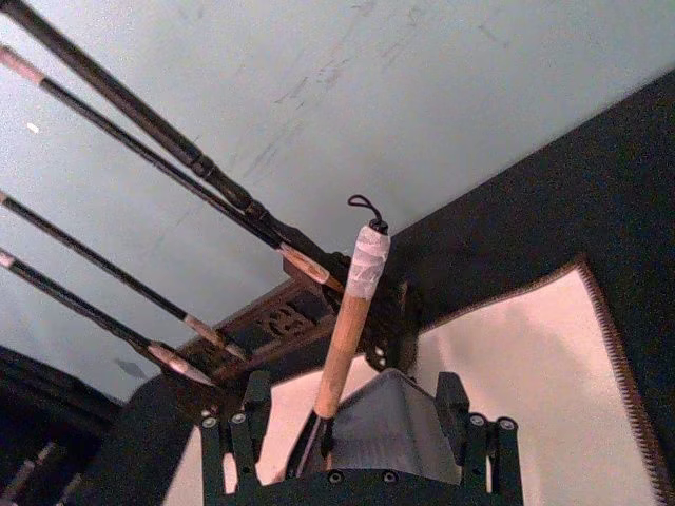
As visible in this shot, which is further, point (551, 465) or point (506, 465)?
point (551, 465)

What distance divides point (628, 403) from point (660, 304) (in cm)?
5.5

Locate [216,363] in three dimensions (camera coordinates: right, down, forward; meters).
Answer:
(-0.119, 0.111, 0.417)

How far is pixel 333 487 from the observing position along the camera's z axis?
0.316 feet

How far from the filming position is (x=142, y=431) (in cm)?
69.9

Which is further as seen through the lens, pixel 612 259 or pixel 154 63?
pixel 154 63

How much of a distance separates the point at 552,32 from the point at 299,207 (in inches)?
11.09

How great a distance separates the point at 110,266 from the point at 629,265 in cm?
35.1

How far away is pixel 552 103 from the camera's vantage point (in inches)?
13.26

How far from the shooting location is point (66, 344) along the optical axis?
835 millimetres

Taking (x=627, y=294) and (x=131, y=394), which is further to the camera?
(x=131, y=394)

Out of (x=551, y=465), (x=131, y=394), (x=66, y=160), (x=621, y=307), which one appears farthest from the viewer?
(x=131, y=394)

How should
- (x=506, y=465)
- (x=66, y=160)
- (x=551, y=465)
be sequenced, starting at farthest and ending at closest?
(x=66, y=160)
(x=551, y=465)
(x=506, y=465)

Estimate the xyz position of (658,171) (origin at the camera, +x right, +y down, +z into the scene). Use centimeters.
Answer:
(19.6, -5.0, 24.9)

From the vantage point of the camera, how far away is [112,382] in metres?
0.93

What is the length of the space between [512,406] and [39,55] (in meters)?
0.50

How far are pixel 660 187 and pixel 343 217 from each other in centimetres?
28.7

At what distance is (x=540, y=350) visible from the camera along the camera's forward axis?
0.24 meters

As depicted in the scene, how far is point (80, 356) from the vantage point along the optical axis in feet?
2.83

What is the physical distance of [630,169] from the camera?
0.27m

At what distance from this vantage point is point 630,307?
21.7 cm

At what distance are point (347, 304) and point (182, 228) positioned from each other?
0.40 meters

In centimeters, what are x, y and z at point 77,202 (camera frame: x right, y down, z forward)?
(-33.2, -6.5, 53.1)
